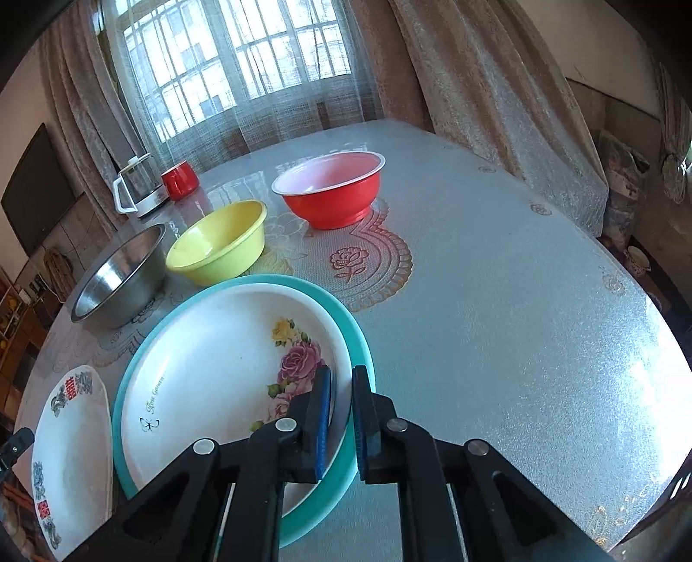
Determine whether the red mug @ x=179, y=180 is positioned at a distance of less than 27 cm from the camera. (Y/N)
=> N
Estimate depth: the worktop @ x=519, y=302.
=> The z-distance from the camera to the worktop @ x=519, y=302 is 15.3 cm.
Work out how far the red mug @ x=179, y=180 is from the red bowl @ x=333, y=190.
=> The 3D distance between the red mug @ x=179, y=180 and the red bowl @ x=333, y=190 comes to 55.0 cm.
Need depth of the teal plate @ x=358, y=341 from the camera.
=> The depth of the teal plate @ x=358, y=341 is 13.5 cm.
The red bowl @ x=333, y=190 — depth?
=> Judging by eye, the red bowl @ x=333, y=190 is 20.7 cm from the camera.
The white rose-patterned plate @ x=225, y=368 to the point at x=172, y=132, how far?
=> From the white rose-patterned plate @ x=225, y=368 to the point at x=172, y=132 it is 126.8 cm.
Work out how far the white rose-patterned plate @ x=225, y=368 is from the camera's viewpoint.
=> Looking through the camera, the white rose-patterned plate @ x=225, y=368 is about 16.1 cm away.
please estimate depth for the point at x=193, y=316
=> The range from the camera to the point at x=193, y=316 is 16.9 cm.
